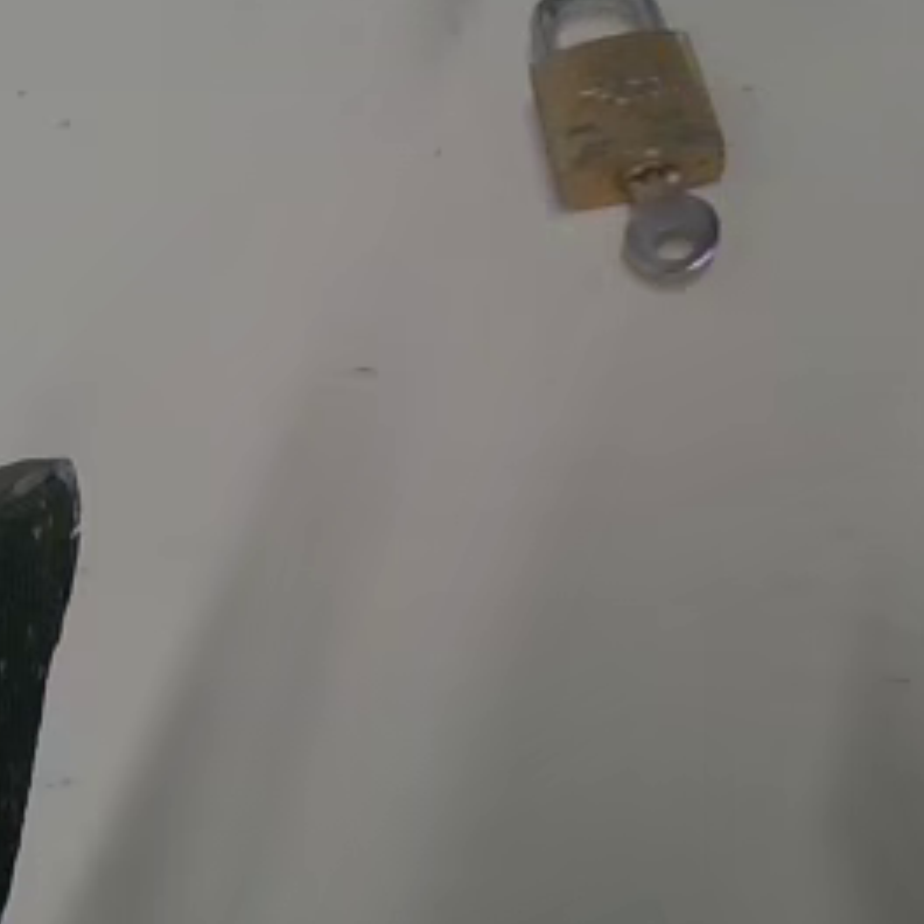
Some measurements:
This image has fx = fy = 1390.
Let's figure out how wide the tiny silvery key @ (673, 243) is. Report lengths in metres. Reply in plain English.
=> The breadth of the tiny silvery key @ (673, 243) is about 0.013 metres.
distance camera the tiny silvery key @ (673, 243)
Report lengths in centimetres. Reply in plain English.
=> Along the camera's viewing axis, the tiny silvery key @ (673, 243) is 18.2 centimetres out.
